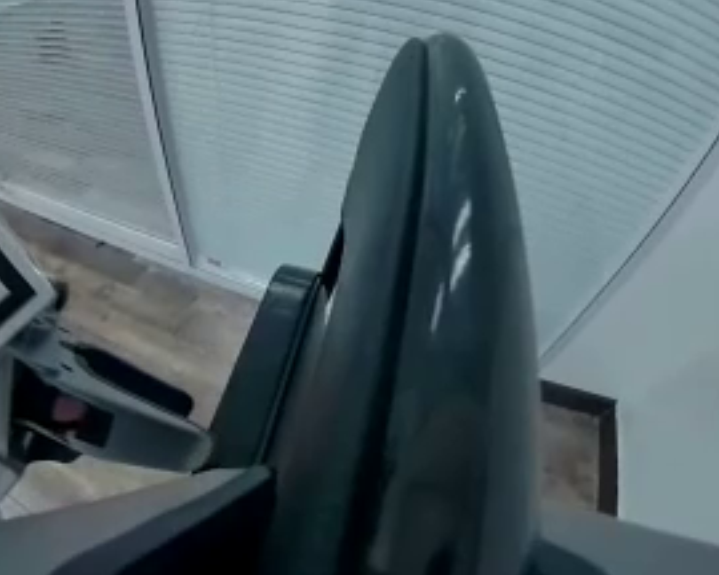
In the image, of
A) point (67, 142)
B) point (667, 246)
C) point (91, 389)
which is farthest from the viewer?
point (67, 142)

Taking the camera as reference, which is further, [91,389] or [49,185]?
[49,185]

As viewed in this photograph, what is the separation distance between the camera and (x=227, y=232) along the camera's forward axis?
108.6cm

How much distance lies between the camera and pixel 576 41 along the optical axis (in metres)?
0.52

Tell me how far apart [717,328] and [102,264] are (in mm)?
1736

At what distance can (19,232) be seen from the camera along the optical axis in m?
1.27

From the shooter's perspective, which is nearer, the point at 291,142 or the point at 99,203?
the point at 291,142

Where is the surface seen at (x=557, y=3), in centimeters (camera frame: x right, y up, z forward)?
(30.1, 42.2, 49.3)

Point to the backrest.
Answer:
[419,294]

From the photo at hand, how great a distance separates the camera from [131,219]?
1187 mm

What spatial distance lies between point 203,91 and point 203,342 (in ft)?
2.27

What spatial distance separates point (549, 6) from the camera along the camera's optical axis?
500 millimetres

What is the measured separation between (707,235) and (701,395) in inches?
14.75

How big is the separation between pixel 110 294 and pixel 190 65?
797mm

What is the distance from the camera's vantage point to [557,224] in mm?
759

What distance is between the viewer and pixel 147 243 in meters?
1.23

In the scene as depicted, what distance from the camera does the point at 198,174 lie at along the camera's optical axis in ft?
3.14

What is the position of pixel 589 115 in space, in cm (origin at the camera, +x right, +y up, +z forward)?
(38.8, 28.5, 59.3)
